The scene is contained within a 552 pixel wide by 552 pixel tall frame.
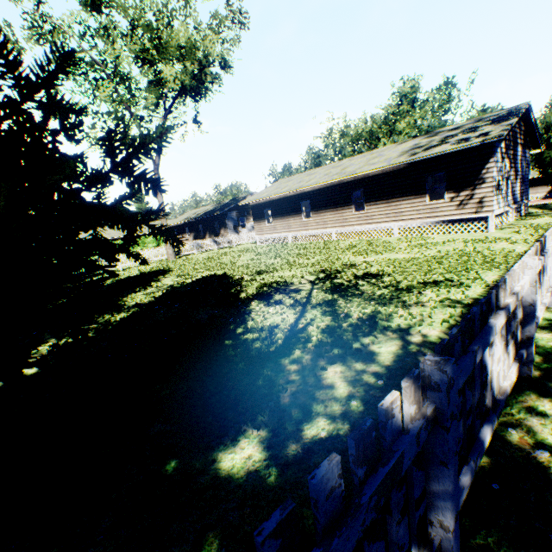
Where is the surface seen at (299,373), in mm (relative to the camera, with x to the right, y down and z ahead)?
(346, 1414, 4023)

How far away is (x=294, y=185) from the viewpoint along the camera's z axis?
2400 cm

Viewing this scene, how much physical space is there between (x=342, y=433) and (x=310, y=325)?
9.58 feet

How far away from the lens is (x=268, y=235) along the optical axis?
91.0ft

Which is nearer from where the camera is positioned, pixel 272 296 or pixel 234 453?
pixel 234 453

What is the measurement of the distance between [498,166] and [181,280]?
17097 mm

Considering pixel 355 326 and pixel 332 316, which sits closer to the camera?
pixel 355 326

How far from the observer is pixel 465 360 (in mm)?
1642

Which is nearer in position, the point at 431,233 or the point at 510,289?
the point at 510,289

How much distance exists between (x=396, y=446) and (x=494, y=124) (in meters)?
19.0

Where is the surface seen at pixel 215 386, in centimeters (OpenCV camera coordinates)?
(-86, 157, 391)

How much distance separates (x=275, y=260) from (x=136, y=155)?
47.5ft

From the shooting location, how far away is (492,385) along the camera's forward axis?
90.1 inches

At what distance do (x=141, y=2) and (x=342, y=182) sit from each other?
55.6 ft

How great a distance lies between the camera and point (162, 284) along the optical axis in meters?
13.4

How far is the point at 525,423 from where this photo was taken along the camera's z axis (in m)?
2.60

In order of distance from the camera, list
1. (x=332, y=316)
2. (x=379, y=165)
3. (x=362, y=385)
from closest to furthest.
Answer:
(x=362, y=385) → (x=332, y=316) → (x=379, y=165)

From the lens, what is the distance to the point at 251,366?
4.40 metres

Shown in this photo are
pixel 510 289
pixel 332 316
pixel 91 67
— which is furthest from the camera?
pixel 91 67

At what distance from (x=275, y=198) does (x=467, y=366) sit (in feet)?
82.7

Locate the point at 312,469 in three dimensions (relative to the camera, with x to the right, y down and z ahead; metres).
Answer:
(0.33, 1.73, 2.47)

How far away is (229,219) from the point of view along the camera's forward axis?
3653 centimetres

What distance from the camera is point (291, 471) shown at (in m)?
2.48
